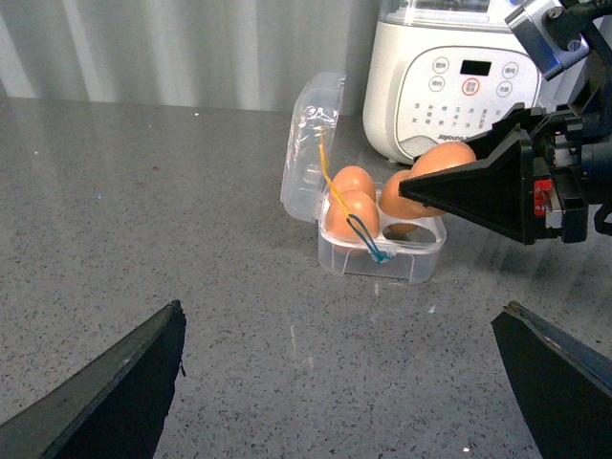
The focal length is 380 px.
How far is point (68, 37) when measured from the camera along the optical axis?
0.666 meters

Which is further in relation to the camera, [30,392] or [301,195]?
[301,195]

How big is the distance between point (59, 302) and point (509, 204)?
0.314 metres

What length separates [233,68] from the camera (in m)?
0.687

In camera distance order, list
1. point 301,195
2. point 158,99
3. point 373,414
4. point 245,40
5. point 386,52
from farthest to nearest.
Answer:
point 158,99 > point 245,40 > point 386,52 > point 301,195 > point 373,414

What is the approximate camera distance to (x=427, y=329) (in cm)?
26.5

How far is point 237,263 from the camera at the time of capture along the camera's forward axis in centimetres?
31.8

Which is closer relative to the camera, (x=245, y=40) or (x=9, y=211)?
(x=9, y=211)

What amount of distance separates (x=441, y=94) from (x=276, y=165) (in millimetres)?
214

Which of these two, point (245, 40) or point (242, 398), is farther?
point (245, 40)

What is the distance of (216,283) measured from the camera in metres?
0.296

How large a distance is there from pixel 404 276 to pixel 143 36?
636 mm

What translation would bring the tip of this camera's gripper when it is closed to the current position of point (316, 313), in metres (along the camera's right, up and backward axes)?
(-0.002, -0.034, -0.171)

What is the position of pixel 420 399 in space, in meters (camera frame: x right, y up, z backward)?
(0.066, -0.095, -0.219)

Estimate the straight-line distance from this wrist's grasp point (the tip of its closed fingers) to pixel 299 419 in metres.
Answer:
0.131

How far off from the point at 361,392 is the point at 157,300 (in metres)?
0.158

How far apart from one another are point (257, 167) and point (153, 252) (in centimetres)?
20.5

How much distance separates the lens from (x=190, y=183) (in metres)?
0.446

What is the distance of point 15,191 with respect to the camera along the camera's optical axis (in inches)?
16.18

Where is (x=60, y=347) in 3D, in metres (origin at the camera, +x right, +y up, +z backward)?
(-0.154, -0.071, -0.238)

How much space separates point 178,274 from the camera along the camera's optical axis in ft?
0.991

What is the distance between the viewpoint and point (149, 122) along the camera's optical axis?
63.9cm

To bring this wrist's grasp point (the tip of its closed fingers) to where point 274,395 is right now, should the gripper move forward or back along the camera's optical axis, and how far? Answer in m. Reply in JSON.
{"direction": "forward", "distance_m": 0.115}

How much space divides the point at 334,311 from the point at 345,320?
0.47 inches

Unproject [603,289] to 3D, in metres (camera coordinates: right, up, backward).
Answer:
(0.247, -0.045, -0.313)

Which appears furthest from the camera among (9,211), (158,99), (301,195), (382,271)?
(158,99)

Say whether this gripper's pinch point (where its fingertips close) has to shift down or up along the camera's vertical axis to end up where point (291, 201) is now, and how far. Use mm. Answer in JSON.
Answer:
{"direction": "up", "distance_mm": 47}
